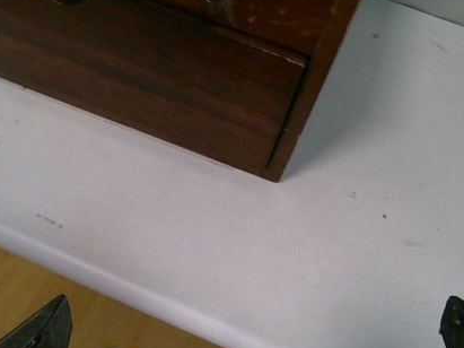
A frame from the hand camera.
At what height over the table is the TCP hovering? 18 centimetres
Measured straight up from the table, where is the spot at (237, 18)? 13 centimetres
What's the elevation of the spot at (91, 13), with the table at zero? 10 centimetres
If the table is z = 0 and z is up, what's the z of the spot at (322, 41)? 13 centimetres
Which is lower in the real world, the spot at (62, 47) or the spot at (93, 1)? The spot at (62, 47)
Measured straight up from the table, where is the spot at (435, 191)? 0 centimetres
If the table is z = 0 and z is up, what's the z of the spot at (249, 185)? 0 centimetres
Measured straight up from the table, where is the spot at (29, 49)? 5 centimetres
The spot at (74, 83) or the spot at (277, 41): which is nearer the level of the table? The spot at (74, 83)
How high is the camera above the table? 27 centimetres
